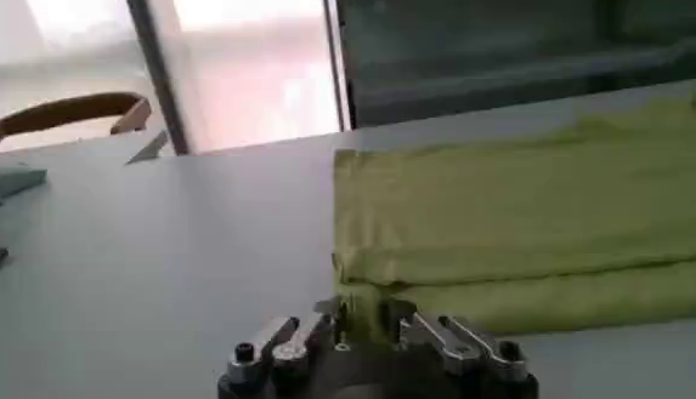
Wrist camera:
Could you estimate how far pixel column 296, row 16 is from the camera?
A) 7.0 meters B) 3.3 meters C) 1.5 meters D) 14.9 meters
C) 1.5 meters
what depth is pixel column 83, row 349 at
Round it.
0.2 meters
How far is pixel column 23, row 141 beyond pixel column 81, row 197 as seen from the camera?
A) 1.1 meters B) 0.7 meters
A) 1.1 meters
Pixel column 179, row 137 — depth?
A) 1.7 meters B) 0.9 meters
A) 1.7 meters
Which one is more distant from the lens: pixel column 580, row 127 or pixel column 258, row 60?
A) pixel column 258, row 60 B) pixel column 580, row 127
A) pixel column 258, row 60
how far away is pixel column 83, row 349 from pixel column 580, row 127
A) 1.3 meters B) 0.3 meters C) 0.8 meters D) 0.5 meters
D) 0.5 meters
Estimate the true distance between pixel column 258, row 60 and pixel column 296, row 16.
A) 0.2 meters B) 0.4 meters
A) 0.2 meters
